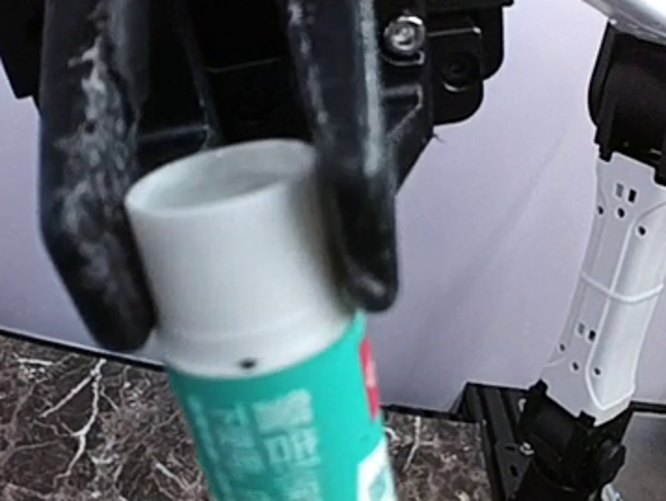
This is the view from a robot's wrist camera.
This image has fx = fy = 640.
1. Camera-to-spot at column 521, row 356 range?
28.3 in
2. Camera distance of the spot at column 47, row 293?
28.5 in
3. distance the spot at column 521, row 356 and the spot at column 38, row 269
23.0 in
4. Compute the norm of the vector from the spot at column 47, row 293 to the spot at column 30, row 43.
27.0 in
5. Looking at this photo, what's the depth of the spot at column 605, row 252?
15.6 in
